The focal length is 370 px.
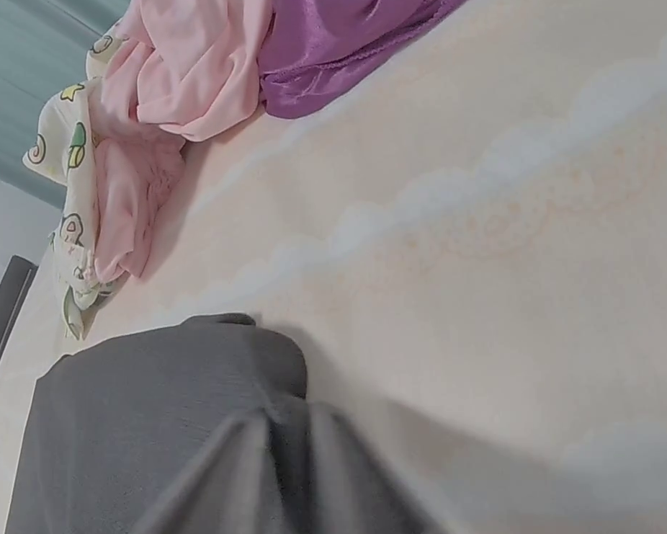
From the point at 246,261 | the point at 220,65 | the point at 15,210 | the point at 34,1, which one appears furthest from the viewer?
the point at 15,210

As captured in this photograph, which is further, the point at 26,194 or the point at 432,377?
the point at 26,194

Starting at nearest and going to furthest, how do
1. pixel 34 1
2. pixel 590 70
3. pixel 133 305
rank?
1. pixel 590 70
2. pixel 133 305
3. pixel 34 1

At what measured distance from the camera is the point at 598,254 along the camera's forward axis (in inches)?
2.85

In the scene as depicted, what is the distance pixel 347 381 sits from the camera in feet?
0.344

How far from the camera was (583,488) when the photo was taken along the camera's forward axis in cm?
5.9

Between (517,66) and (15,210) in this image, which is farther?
(15,210)

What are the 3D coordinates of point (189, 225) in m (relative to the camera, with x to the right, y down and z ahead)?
(-0.092, -0.026, 0.228)

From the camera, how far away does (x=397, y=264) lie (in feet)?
0.357

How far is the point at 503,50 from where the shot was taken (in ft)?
0.351

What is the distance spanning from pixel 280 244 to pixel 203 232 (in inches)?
3.13

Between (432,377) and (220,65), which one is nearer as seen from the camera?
(432,377)

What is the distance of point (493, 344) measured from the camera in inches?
3.22

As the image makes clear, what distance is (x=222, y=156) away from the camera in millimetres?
235

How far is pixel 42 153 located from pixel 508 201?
297 millimetres

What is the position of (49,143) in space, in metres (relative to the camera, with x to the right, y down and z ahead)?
(-0.210, -0.087, 0.218)

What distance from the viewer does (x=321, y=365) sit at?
11.3 cm

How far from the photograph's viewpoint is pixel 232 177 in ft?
0.695

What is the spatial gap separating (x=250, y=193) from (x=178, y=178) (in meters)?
0.135

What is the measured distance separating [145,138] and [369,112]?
0.636ft

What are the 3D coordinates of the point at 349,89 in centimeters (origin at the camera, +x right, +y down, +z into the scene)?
(0.9, -8.1, 16.1)

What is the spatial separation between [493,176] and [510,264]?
0.026 metres

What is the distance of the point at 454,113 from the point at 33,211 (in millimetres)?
2994
